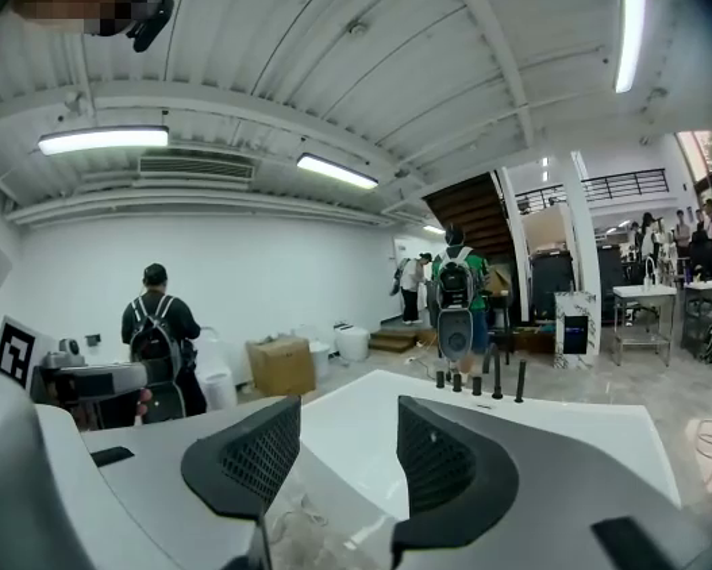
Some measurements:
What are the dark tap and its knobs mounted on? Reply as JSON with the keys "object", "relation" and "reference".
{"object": "dark tap and knobs", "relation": "on", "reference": "rim of the white tub"}
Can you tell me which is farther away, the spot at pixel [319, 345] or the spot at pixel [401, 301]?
spot at pixel [401, 301]
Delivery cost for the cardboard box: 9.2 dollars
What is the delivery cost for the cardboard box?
9.2 dollars
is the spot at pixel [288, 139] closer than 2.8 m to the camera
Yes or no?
yes
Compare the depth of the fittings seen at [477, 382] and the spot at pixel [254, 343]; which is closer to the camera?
fittings seen at [477, 382]
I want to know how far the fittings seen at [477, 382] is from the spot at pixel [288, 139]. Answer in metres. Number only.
2.7
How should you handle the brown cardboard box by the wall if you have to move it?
Support it from underneath and avoid squeezing its sides hard, since cardboard can crush and the contents are unknown.
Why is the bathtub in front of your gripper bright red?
The bathtub isn't red; it's white.
